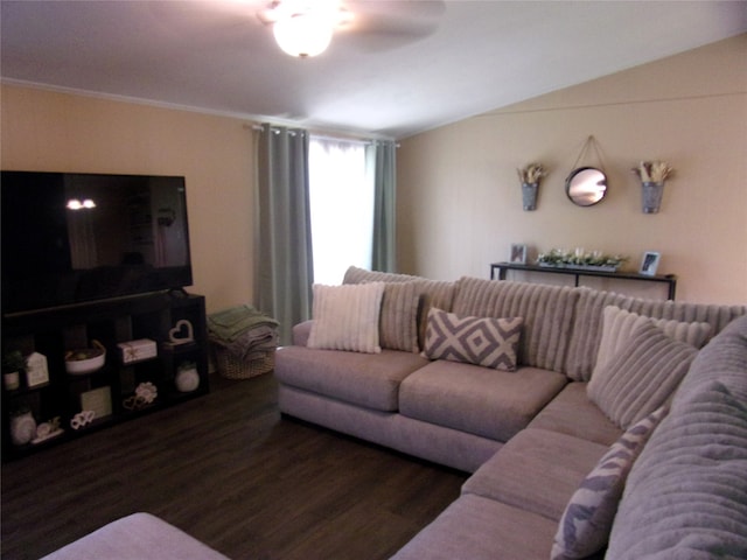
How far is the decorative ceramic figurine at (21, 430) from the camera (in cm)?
261.5
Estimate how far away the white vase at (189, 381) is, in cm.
336.3
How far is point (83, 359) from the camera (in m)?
2.910
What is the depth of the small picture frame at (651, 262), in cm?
431.2
